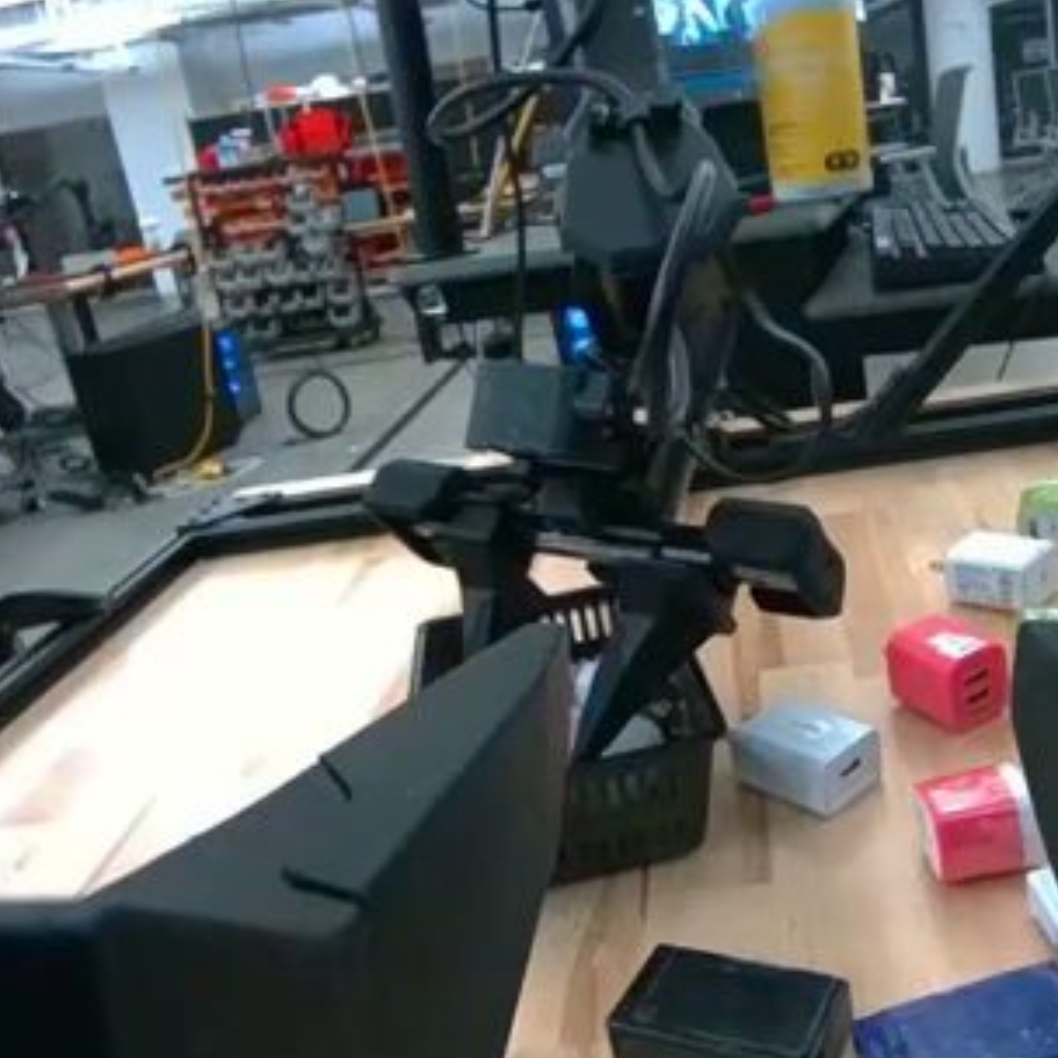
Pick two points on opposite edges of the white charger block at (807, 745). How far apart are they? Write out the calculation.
Actual size ≈ 3.7 cm
Edges: (789, 801), (820, 708)
Size in the image = √((820 − 789)² + (801 − 708)²) = 98 px
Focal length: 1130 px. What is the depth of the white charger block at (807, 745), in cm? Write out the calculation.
Depth = focal length × actual size ÷ size in the image = 1130 × 3.7 ÷ 98 = 42.7 cm
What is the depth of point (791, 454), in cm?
78.9
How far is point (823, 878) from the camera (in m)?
0.38
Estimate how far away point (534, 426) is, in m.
0.41
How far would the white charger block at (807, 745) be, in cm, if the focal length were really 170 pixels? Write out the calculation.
Depth = focal length × actual size ÷ size in the image = 170 × 3.7 ÷ 98 = 6.4 cm
